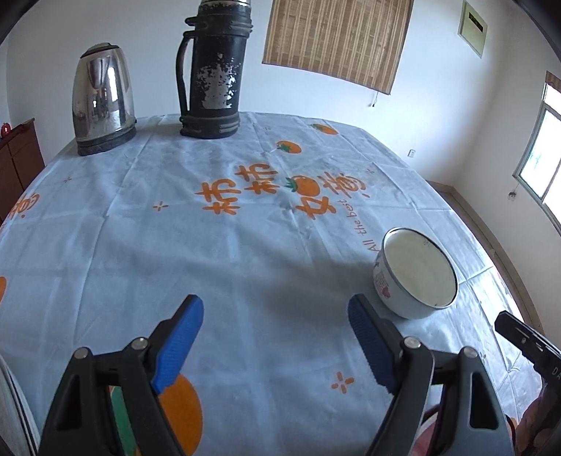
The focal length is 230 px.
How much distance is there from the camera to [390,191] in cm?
40.0

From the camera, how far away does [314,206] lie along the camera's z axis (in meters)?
0.31

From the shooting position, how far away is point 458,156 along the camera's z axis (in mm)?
2257

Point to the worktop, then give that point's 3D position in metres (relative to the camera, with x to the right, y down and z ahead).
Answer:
(244, 244), at (-0.038, 0.018, 0.238)

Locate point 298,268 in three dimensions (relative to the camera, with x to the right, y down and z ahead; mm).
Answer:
(18, 42, 228)

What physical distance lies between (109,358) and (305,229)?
242mm

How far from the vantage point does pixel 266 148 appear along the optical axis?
42.7 centimetres

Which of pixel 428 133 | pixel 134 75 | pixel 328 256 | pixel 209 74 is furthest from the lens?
pixel 428 133

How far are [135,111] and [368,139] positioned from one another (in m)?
1.68

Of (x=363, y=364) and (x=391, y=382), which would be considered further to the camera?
(x=363, y=364)

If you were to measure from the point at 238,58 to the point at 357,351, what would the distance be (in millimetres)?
499

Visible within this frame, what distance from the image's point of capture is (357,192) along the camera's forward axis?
36.7cm

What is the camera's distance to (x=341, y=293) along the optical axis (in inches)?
8.43

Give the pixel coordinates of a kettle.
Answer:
[103,99]

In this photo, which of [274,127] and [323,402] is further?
[274,127]

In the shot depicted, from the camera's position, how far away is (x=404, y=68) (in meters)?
1.46

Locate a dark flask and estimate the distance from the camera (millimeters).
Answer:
(211, 66), 327 millimeters

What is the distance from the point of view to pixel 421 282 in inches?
9.13

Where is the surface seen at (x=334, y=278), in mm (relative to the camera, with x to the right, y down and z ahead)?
(57, 52, 227)

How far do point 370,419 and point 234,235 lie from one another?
23.0cm
